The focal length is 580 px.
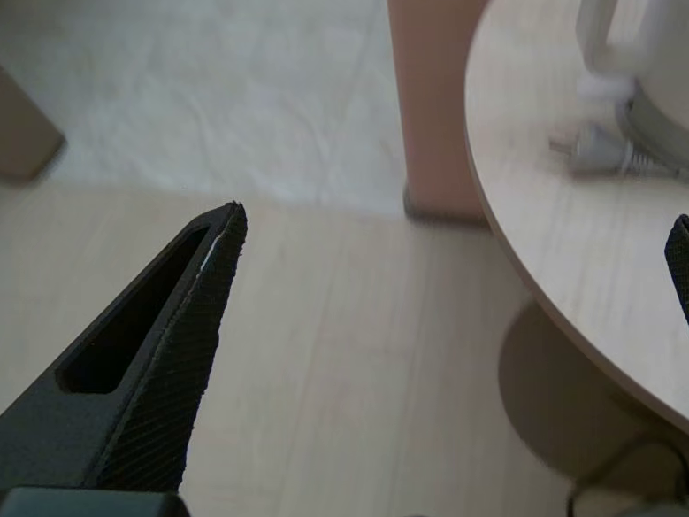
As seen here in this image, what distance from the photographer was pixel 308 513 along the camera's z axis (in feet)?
3.453

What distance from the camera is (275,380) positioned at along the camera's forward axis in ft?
3.870

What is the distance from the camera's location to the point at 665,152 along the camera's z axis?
0.388 metres

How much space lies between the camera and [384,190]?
136.1 centimetres

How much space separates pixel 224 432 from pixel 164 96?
37.37 inches

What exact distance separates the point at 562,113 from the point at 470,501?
2.630 ft

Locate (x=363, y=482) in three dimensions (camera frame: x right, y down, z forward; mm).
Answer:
(40, 409, 1060)

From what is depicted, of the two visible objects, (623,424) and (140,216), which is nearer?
(623,424)

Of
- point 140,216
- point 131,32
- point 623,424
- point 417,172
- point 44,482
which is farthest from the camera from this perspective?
point 131,32

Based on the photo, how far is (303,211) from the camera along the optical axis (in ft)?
4.488

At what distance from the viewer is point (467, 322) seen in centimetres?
116.9

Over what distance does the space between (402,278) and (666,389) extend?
91.9 centimetres

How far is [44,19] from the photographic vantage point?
6.183 ft

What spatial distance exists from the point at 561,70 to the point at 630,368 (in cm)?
25.1

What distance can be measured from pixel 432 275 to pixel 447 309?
8.5 centimetres

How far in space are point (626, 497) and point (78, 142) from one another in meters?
1.532

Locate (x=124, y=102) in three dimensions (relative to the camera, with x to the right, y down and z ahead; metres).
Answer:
(-0.591, -0.426, 1.642)

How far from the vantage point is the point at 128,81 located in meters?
1.681

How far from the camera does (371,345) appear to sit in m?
1.180

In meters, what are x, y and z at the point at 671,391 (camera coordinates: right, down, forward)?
(0.196, 0.080, 0.323)

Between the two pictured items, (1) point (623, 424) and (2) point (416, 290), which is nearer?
(1) point (623, 424)

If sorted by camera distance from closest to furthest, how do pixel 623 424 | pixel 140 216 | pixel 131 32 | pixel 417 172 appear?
pixel 623 424 < pixel 417 172 < pixel 140 216 < pixel 131 32
